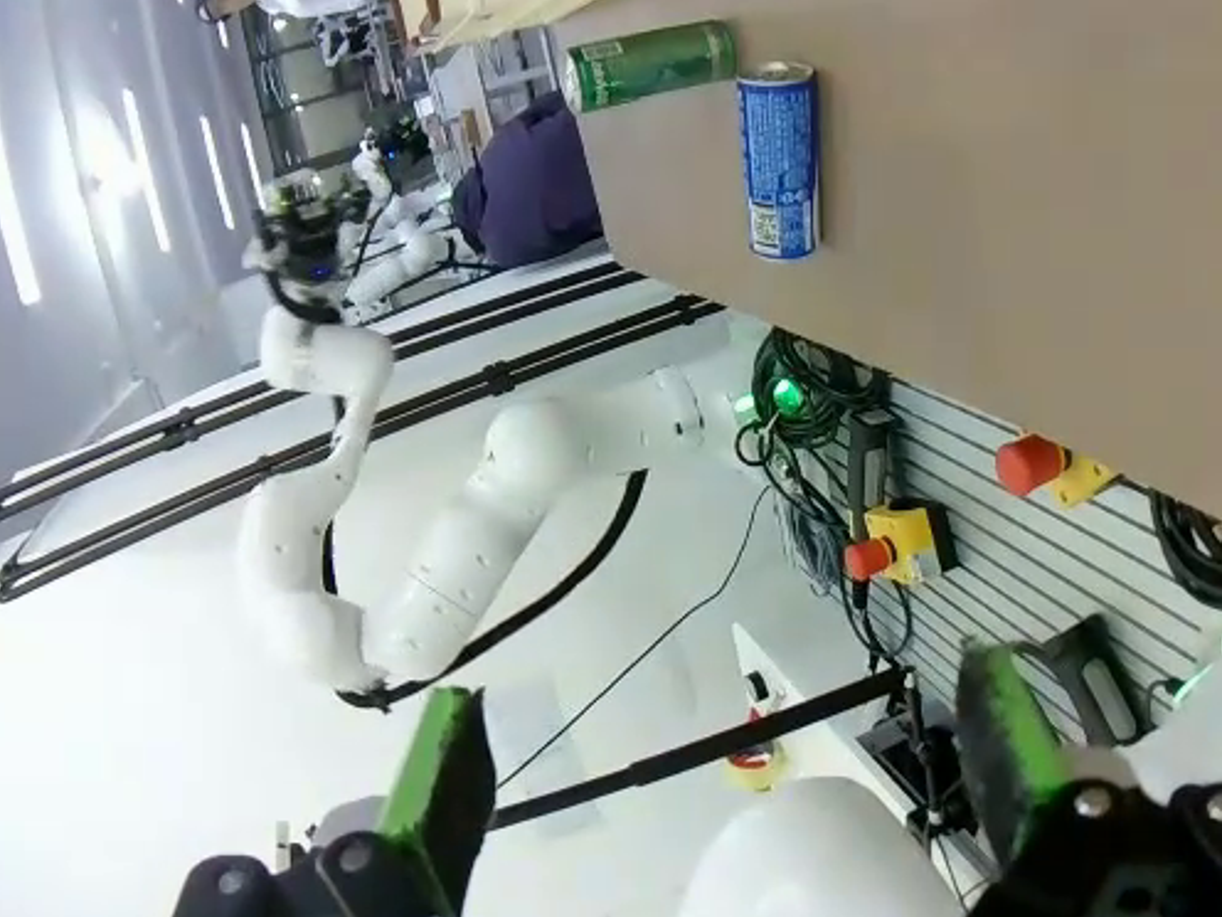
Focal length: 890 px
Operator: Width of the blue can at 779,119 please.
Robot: 5 cm
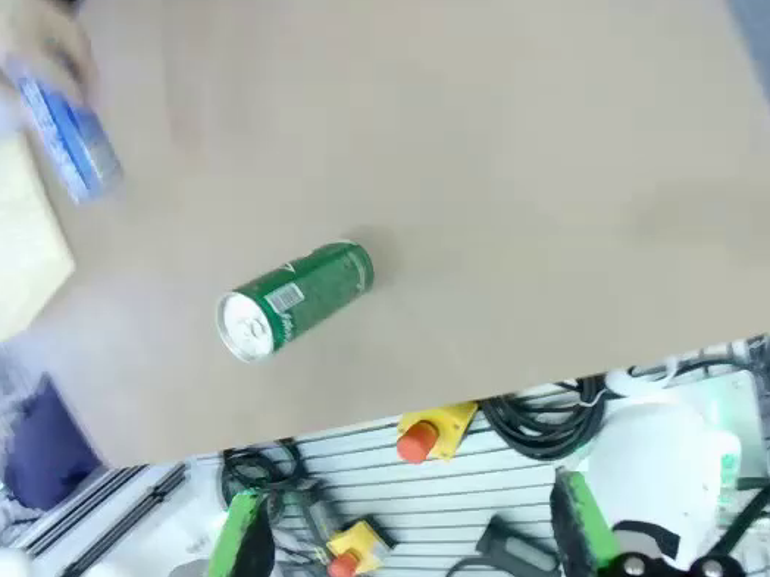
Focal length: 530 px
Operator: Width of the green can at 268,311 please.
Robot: 5 cm
